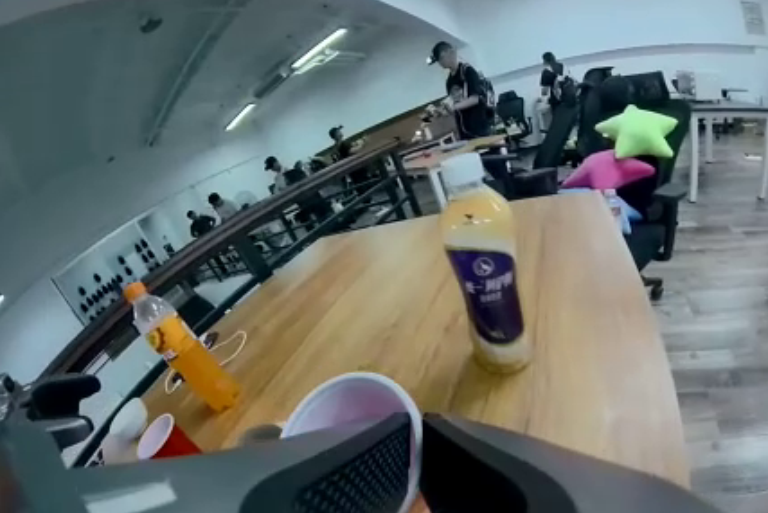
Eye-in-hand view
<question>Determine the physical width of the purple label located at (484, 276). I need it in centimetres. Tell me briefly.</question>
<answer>For the purple label located at (484, 276), the width is 4.7 centimetres.</answer>
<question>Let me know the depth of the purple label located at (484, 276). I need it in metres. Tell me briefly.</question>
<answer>The distance between the lens and the purple label located at (484, 276) is 0.216 metres.</answer>
